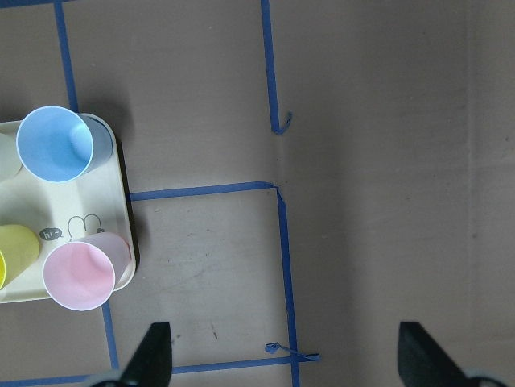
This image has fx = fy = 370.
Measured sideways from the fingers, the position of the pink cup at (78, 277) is 22.5 cm to the left.
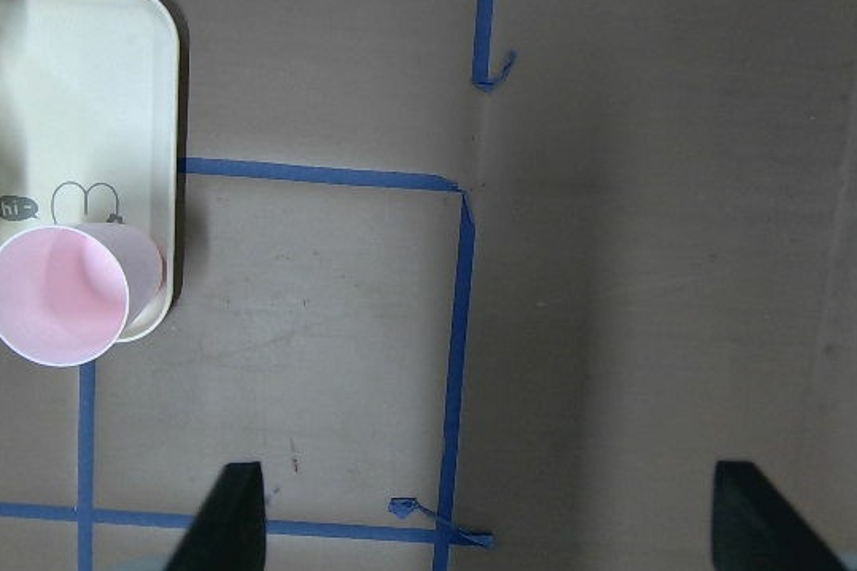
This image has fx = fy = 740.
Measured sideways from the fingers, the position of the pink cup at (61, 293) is 24.1 cm to the left.
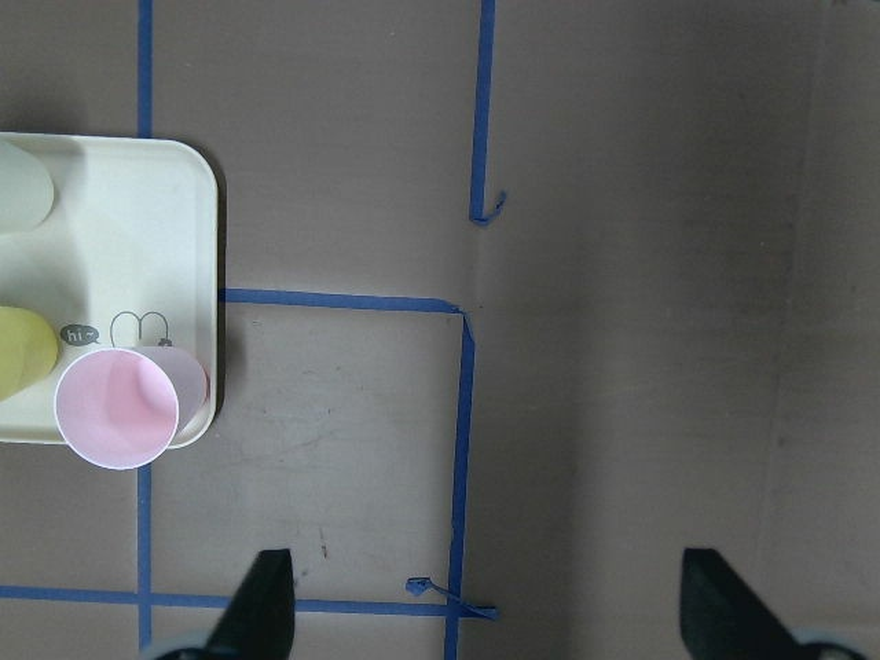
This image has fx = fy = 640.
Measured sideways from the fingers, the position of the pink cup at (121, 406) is 24.1 cm to the left.
